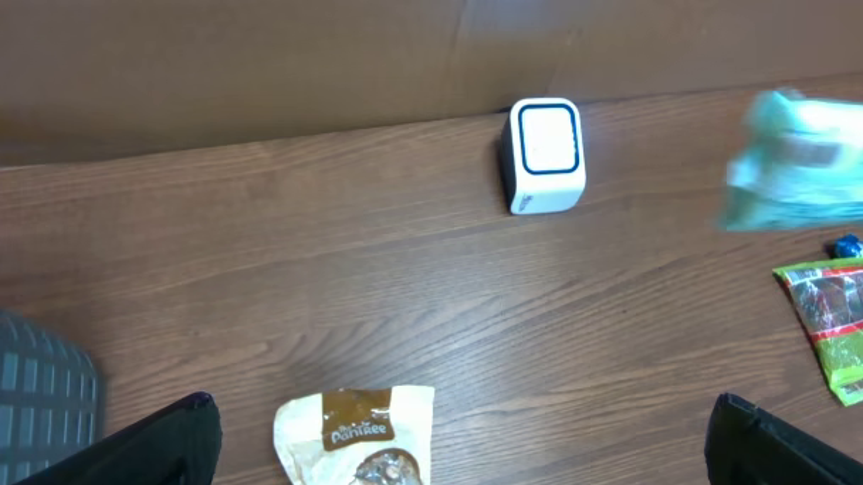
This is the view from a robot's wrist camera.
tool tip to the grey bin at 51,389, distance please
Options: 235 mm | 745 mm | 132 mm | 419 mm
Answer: 419 mm
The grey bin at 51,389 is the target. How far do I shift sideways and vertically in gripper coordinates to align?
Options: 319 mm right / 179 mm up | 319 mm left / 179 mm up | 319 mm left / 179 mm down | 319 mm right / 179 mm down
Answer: 319 mm left / 179 mm down
